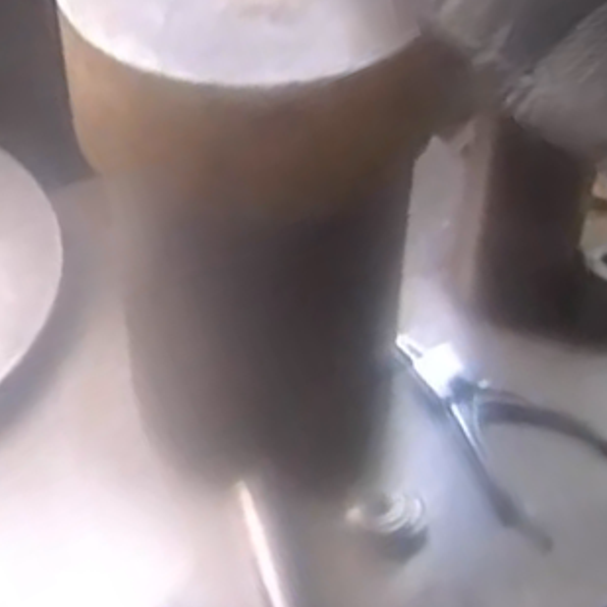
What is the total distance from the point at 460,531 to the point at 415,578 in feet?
0.105

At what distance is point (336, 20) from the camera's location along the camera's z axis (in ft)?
1.513

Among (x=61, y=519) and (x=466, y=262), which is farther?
(x=466, y=262)

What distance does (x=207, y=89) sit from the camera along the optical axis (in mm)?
436

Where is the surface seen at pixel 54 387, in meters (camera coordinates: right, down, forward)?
(-0.125, 0.042, 0.648)

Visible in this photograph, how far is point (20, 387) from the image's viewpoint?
0.640m

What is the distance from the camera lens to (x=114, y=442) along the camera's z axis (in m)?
0.646

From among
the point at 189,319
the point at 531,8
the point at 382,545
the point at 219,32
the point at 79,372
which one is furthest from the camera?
the point at 79,372

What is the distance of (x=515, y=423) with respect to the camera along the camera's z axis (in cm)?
63.1

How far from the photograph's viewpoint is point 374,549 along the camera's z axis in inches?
23.41

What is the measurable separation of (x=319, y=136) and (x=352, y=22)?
4.4 cm

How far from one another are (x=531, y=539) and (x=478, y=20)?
27.9 centimetres

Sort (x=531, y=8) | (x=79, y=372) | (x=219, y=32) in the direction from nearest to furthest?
1. (x=531, y=8)
2. (x=219, y=32)
3. (x=79, y=372)

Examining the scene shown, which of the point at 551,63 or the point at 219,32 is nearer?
the point at 551,63

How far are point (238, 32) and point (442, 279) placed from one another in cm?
27.5

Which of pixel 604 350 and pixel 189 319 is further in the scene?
pixel 604 350

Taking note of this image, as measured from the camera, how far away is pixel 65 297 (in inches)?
26.31

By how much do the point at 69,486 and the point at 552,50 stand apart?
0.335 meters

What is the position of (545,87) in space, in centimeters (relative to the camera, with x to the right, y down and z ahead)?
(7.6, -6.8, 41.1)

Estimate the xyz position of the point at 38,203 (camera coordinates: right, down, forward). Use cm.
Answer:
(-14.5, -5.5, 70.5)

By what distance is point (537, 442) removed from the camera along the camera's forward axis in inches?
24.70

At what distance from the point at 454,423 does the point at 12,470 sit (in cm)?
21.4

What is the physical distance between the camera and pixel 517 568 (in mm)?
593
